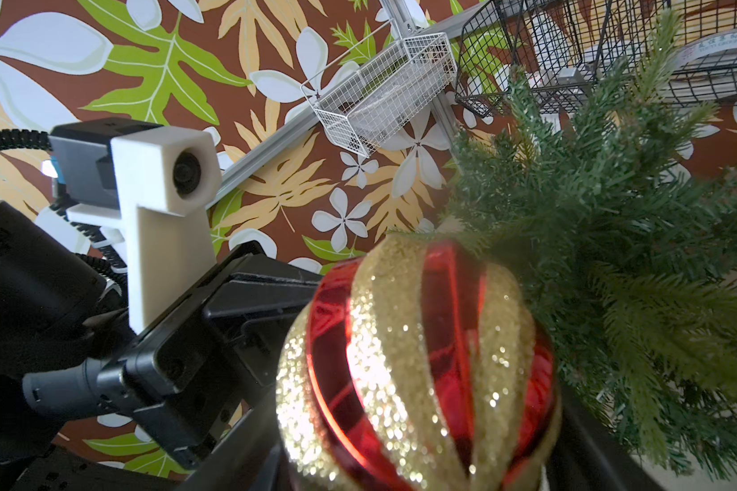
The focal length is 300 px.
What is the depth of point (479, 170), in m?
0.21
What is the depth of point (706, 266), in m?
0.17
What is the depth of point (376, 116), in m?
0.56
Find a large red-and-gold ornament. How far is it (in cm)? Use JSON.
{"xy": [417, 387], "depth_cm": 5.7}
